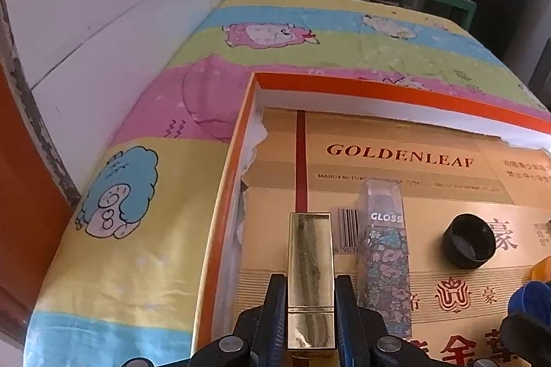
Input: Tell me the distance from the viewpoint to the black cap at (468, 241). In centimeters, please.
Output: 16.0
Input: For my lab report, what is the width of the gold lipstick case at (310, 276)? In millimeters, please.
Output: 18
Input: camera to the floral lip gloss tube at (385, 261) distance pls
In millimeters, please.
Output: 130
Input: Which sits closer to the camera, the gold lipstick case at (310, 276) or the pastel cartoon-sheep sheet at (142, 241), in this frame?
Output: gold lipstick case
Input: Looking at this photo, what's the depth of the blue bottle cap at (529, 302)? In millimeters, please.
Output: 113
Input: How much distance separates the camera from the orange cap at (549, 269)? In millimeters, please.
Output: 144
